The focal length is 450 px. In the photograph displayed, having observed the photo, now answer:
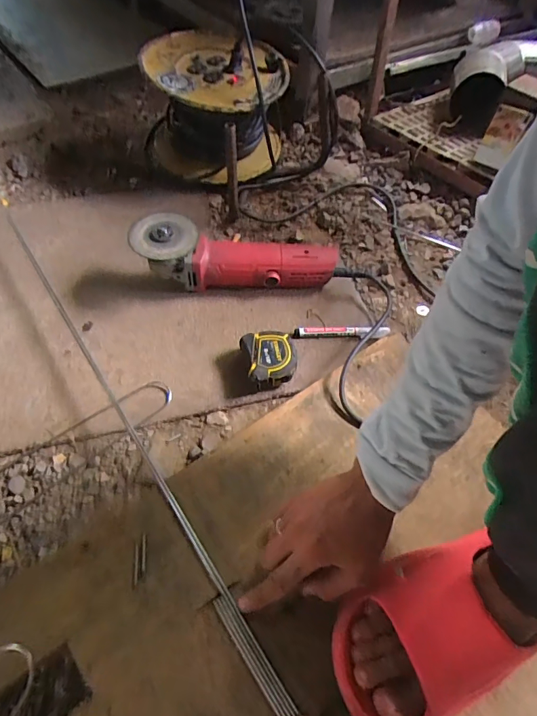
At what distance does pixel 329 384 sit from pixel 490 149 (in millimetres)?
570

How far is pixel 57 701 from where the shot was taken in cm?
34.8

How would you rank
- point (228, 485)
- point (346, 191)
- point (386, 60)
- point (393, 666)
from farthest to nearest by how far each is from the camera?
point (386, 60) → point (346, 191) → point (228, 485) → point (393, 666)

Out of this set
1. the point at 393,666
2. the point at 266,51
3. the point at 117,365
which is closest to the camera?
the point at 393,666

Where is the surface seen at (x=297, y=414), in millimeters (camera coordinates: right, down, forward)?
(36, 69, 549)

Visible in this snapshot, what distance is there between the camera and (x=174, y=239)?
2.025ft

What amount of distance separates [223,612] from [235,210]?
601mm

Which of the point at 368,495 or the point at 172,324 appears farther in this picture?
the point at 172,324

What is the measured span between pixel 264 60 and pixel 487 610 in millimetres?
821

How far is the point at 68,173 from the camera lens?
2.545 feet

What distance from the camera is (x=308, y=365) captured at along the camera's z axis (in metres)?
0.64

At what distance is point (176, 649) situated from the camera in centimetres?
38.7

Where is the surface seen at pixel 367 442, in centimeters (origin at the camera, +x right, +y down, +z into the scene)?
(9.0, 7.7, 40.9)

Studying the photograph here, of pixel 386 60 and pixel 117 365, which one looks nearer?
pixel 117 365

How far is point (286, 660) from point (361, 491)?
0.16 meters

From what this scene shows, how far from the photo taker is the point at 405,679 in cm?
36.0

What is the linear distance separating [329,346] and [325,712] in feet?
1.36

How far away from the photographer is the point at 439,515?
488 mm

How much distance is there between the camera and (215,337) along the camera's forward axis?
635mm

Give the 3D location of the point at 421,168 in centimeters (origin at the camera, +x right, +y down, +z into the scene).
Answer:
(30.2, -37.4, 88.5)

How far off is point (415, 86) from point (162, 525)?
3.767ft

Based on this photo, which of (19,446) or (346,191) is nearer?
(19,446)

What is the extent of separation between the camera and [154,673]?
374mm
